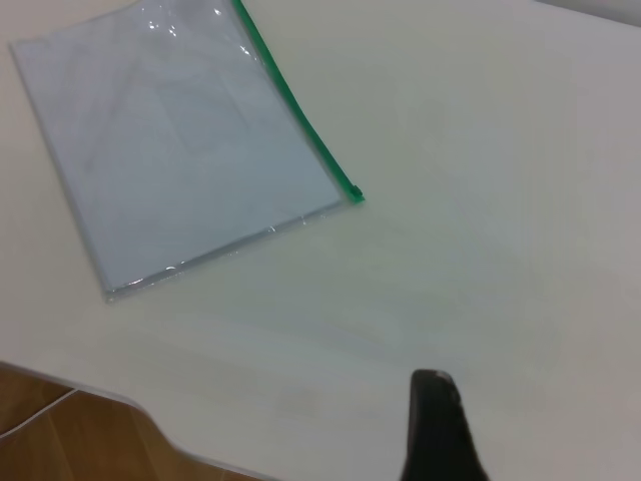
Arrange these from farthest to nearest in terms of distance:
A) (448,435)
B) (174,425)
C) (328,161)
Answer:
(328,161)
(174,425)
(448,435)

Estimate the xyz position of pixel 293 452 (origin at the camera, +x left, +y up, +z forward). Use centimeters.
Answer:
(1.5, -15.1, 44.6)

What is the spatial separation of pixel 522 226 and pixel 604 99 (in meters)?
0.196

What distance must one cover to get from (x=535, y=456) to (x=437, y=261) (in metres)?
0.172

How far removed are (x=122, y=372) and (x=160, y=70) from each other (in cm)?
31.1

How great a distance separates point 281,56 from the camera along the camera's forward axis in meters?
0.638

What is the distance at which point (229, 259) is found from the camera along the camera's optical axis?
51.9 centimetres

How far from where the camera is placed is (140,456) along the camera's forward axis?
1164 millimetres

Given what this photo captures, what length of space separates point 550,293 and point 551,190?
0.357 ft

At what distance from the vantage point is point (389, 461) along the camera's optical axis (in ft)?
1.470

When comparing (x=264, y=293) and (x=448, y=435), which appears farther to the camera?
(x=264, y=293)

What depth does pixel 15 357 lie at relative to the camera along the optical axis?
46.6cm

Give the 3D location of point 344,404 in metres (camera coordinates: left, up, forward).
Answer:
(-0.022, -0.121, 0.466)

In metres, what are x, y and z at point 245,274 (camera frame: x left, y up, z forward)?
(0.058, -0.024, 0.514)

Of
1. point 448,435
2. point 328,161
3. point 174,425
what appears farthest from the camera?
point 328,161

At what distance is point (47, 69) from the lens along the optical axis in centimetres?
60.5

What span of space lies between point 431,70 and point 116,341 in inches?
16.30

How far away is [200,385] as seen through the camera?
18.31 inches

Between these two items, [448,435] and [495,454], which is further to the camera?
[495,454]

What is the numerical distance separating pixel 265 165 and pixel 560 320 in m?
0.292

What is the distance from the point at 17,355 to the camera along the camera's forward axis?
0.467 m

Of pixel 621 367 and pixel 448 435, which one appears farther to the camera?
pixel 621 367

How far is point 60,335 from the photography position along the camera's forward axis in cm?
47.6
